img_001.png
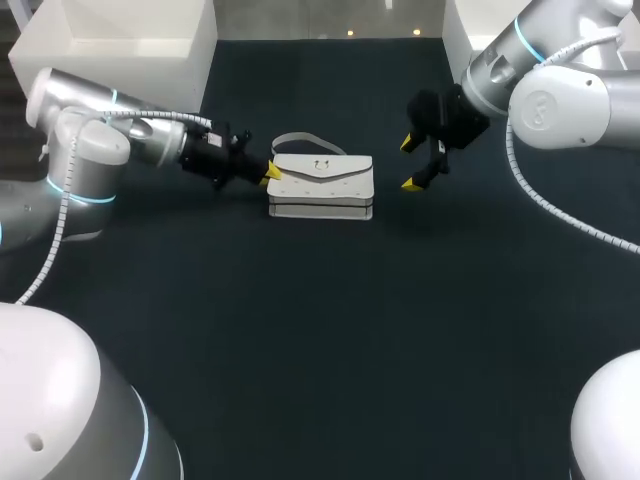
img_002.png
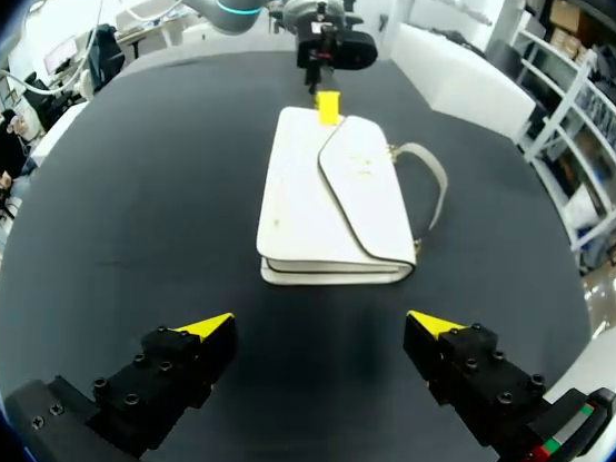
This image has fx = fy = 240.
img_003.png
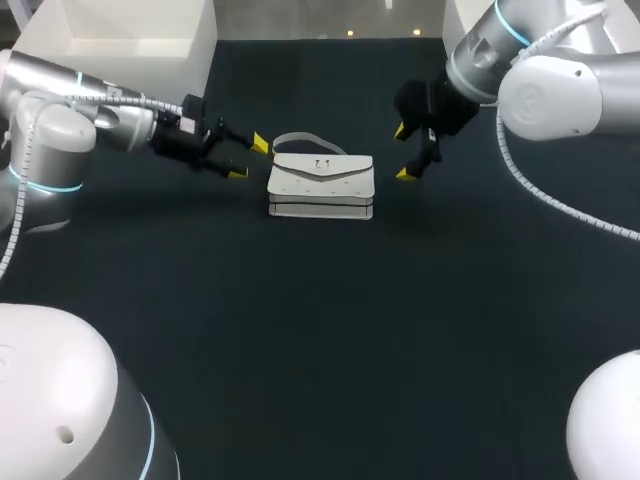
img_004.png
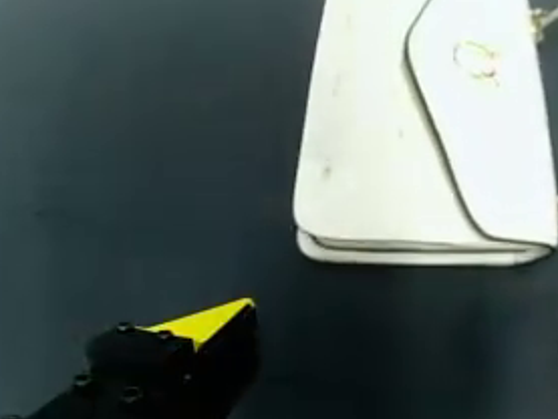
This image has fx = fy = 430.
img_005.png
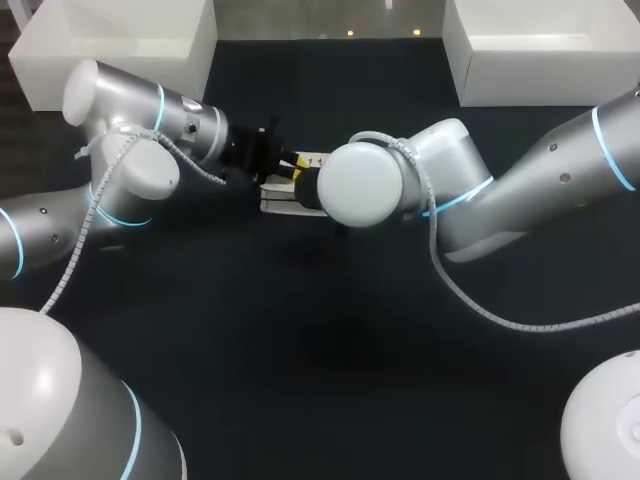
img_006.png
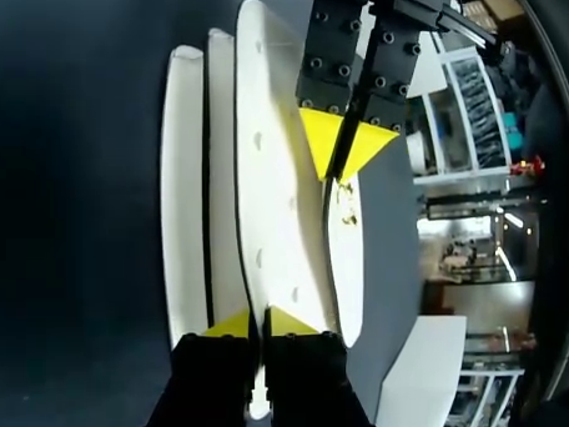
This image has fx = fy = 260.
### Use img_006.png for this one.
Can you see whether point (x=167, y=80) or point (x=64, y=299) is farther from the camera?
point (x=167, y=80)

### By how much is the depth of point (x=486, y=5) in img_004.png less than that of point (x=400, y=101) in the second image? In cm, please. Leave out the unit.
21.1

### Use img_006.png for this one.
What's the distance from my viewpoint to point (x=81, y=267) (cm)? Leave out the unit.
9.0

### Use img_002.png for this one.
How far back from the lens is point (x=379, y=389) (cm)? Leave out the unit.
17.0

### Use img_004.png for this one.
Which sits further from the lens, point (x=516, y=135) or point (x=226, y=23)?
point (x=226, y=23)

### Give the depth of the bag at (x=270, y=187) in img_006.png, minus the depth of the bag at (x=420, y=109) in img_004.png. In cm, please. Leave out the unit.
-7.9

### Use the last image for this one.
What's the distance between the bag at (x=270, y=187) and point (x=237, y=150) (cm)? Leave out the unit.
2.4

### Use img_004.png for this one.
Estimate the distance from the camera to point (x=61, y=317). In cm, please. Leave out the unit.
24.6

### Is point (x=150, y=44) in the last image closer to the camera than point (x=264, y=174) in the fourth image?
yes

